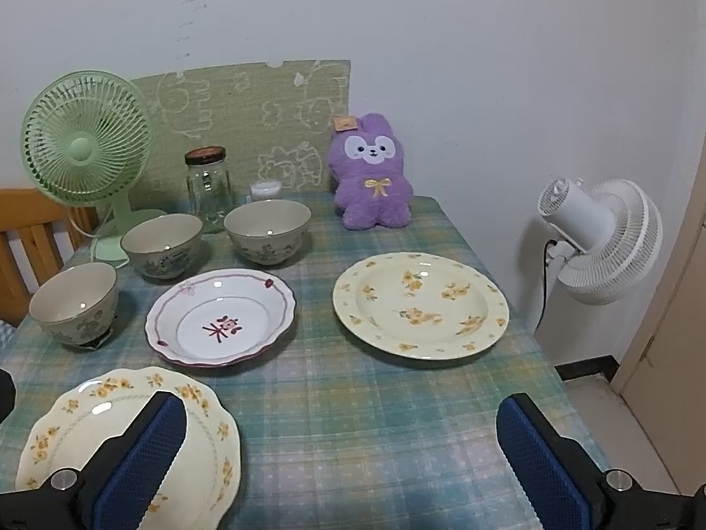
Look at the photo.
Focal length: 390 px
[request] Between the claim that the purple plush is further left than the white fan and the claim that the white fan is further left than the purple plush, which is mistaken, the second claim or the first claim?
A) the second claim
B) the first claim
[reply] A) the second claim
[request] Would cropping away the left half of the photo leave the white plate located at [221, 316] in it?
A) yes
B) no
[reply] B) no
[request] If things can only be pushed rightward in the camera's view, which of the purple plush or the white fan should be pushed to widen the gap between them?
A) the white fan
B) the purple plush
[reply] A) the white fan
